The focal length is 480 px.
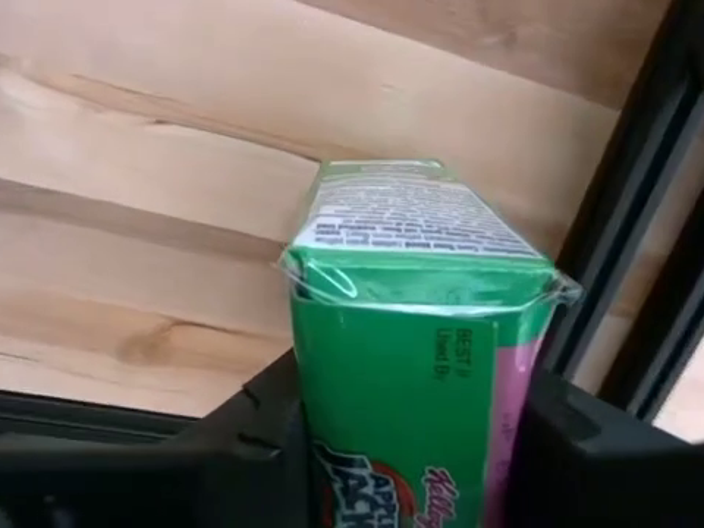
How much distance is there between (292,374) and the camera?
0.079 meters

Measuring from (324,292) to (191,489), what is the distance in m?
0.033

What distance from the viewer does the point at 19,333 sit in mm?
206

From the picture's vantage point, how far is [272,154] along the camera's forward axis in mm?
187

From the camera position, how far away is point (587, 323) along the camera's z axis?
214 mm

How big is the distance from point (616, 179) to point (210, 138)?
0.164 meters

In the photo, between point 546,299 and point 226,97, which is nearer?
point 546,299

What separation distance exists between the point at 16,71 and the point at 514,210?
0.198 metres

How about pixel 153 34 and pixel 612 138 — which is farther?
pixel 612 138

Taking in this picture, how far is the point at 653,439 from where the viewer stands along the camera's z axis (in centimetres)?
6.0

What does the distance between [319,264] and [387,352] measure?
1.5 cm

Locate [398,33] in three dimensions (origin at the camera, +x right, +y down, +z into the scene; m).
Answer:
(0.017, -0.085, 0.175)

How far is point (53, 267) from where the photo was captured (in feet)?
0.643

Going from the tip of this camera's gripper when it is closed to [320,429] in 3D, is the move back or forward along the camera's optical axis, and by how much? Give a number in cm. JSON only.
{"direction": "back", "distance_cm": 3.8}

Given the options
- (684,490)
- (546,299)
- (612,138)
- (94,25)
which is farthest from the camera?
(612,138)

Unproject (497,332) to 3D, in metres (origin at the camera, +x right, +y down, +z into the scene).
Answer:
(0.019, 0.009, 0.063)

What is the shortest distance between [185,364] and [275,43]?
14.4 centimetres

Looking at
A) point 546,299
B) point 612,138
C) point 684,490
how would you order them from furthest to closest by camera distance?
1. point 612,138
2. point 546,299
3. point 684,490

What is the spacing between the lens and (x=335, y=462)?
0.072 metres

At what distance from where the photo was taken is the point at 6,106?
17.1cm

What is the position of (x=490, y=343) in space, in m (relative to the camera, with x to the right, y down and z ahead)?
(0.018, 0.011, 0.063)

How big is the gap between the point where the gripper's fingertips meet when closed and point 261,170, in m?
0.108

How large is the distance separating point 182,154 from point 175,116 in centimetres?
1.4

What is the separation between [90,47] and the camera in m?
0.167

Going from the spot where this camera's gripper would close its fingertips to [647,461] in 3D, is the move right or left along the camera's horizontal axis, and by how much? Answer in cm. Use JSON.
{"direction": "right", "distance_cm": 1.8}

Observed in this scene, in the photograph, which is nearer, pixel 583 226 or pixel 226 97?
pixel 226 97

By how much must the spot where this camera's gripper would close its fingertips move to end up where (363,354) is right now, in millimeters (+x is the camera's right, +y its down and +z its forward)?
(-9, -7, -44)
